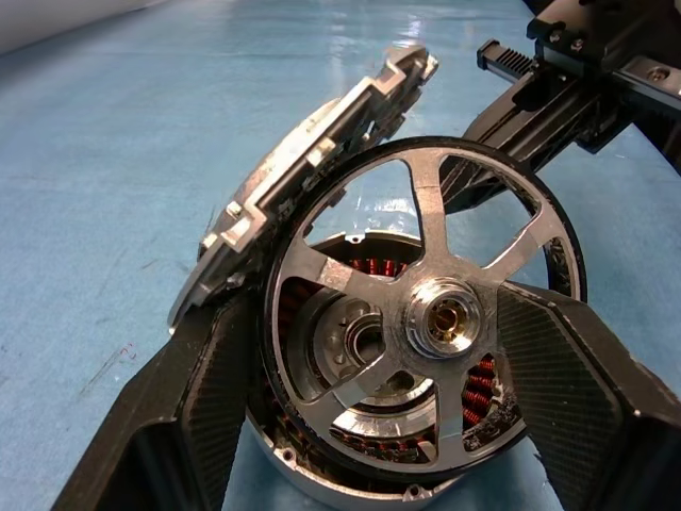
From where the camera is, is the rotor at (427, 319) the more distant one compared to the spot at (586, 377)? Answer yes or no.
Yes
